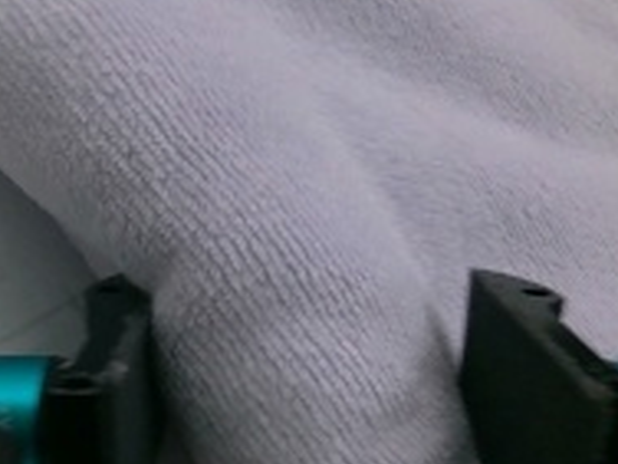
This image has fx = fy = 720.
Input: delta depth pixel (50, 235) vs pixel (110, 245)? [inches]
Output: 1.2 inches
Input: Work out how far pixel (425, 307) is from the camera's viewpoint. [inches]
Output: 3.7 inches
Input: is pixel (24, 4) more distant from the lens than pixel (530, 179)
Output: no
Input: What's the distance to pixel (93, 403) from the camera position? [inches]
Output: 2.5 inches
Input: What depth would a depth sensor at the camera report for pixel (343, 54)? [inches]
Output: 4.8 inches
